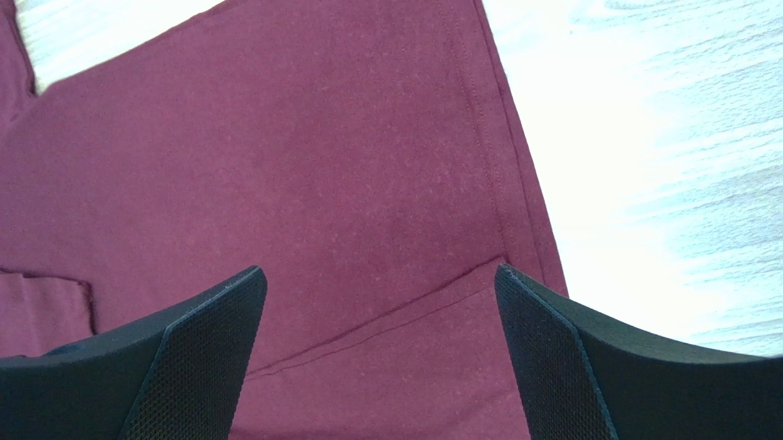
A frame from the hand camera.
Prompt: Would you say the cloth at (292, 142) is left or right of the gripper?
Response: Left

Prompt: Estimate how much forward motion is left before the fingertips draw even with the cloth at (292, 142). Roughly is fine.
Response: Approximately 6 inches

